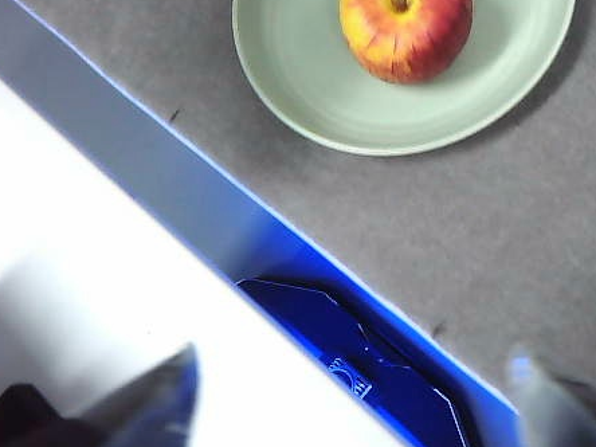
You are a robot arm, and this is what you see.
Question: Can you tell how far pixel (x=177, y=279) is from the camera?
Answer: approximately 37.9 cm

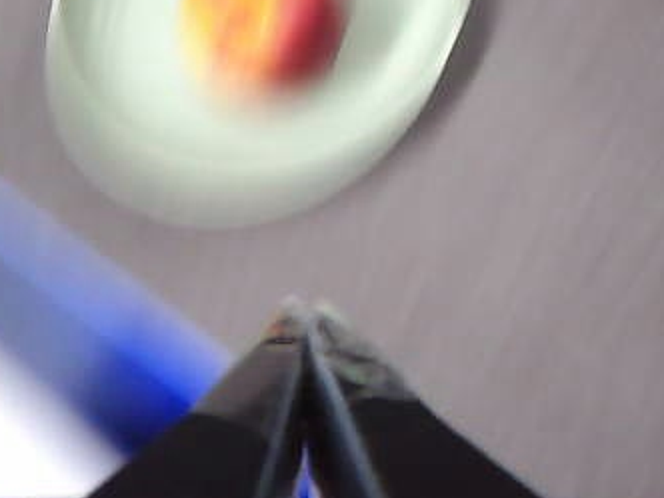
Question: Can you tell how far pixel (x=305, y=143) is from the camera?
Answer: approximately 41.0 cm

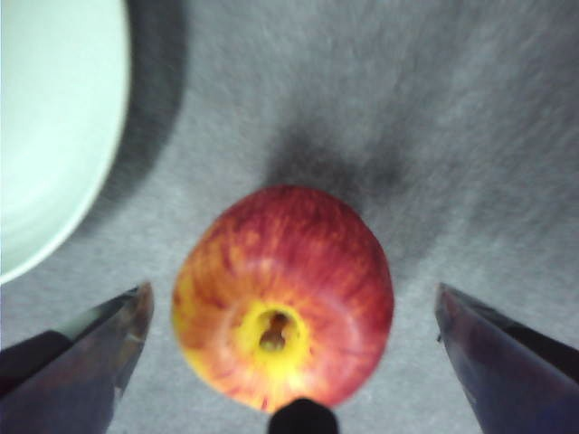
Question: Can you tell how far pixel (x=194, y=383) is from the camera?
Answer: approximately 19.7 cm

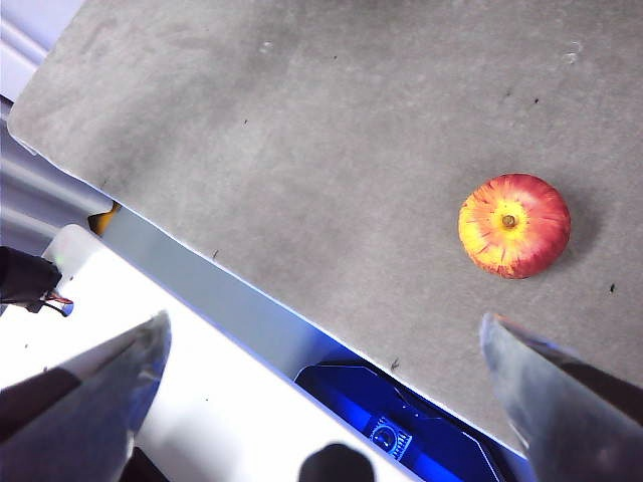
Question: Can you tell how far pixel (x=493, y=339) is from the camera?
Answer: approximately 12.6 cm

